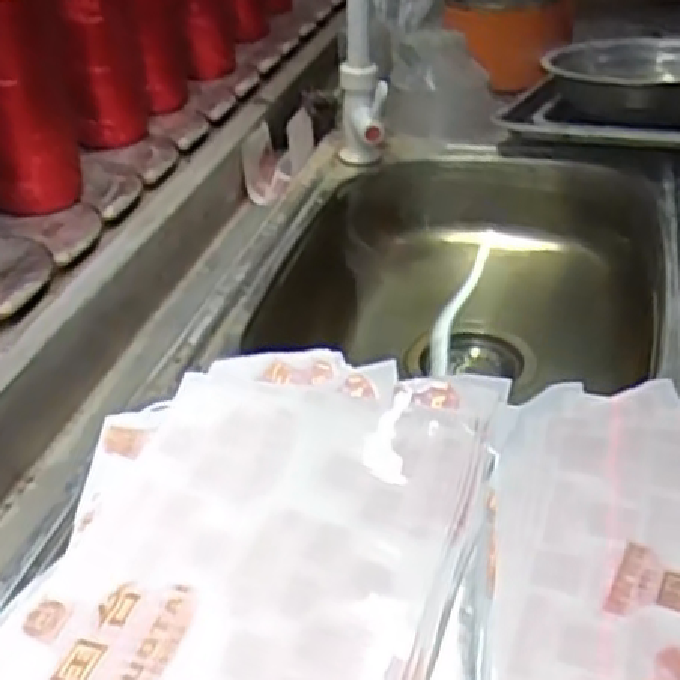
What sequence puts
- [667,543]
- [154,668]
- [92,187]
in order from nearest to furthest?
[154,668], [667,543], [92,187]

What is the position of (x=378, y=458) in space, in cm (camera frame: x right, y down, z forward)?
(2.2, 6.6, 54.6)

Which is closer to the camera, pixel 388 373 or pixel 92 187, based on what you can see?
pixel 388 373

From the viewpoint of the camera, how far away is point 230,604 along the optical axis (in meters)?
0.46

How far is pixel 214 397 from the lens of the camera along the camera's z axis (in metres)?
0.59

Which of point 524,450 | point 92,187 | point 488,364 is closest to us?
point 524,450

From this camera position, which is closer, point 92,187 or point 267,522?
point 267,522

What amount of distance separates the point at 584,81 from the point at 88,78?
46.4cm

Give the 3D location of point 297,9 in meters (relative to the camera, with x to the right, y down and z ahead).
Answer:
(-0.057, -0.442, 1.299)

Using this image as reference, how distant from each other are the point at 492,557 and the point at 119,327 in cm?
37.4

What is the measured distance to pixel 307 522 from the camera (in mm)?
506

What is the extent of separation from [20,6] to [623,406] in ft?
1.79

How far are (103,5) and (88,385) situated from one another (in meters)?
0.38

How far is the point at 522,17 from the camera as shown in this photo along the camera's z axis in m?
1.07

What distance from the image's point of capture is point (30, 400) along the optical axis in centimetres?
62.1

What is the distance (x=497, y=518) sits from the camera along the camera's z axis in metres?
0.51

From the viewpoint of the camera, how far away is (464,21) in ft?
3.55

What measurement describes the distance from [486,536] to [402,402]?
0.10m

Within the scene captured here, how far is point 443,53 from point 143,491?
600 mm

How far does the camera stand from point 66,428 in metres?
0.66

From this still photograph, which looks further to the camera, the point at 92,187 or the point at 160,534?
the point at 92,187

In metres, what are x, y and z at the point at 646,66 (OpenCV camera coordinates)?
(0.351, -0.313, 1.101)

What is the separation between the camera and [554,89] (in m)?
0.99
